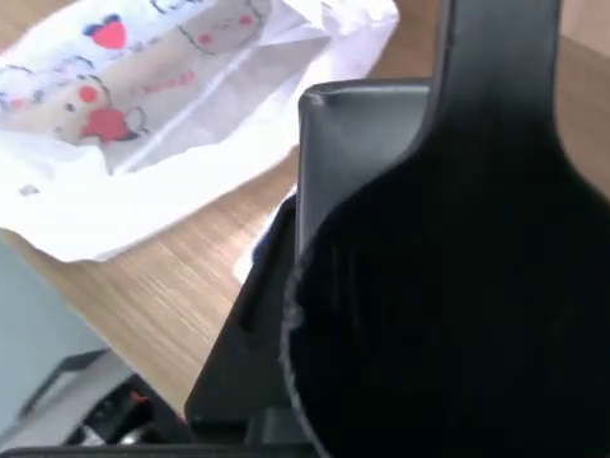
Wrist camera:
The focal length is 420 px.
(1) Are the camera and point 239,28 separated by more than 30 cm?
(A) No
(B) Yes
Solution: (B) Yes
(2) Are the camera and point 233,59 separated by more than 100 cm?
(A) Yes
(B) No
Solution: (B) No
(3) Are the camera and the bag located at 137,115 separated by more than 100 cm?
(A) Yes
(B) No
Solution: (B) No
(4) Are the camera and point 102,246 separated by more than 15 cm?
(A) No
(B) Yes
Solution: (B) Yes
